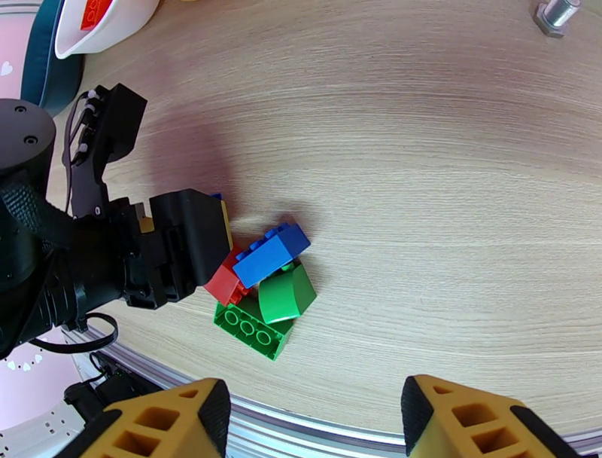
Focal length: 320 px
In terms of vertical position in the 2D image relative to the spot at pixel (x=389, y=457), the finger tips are further up.
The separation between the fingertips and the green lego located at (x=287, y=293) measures 5.0 in.
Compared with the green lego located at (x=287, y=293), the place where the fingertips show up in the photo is lower.
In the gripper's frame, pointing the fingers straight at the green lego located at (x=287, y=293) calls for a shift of 0.7 in to the left and 1.9 in down.
